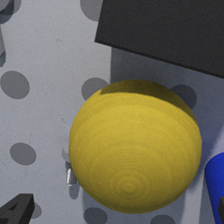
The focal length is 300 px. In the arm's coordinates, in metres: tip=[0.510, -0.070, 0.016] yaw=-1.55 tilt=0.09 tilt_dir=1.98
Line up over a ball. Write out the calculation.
Ball: pixel (134, 146)
Spot straight below the gripper: (127, 193)
Offset right in the picture ≈ 0.002 m
Offset up in the picture ≈ 0.017 m
Picture right, in the arm's axes = (cos(yaw), sin(yaw)) = (cos(-1.55), sin(-1.55)) = (0.021, -1.000)
Picture up, in the arm's axes = (-sin(yaw), cos(yaw)) = (1.000, 0.021)
Move = offset right × picture right + offset up × picture up = 0.002 × (0.021, -1.000) + 0.017 × (1.000, 0.021) = (0.017, -0.002) m
Target = tip + move = (0.510, -0.070) + (0.017, -0.002) = (0.527, -0.072) m
Length of the move = √(0.017² + (-0.002)²) = 0.017 m
Lined up before moving (within 0.02 m)? 0.017 < 0.02, so yes
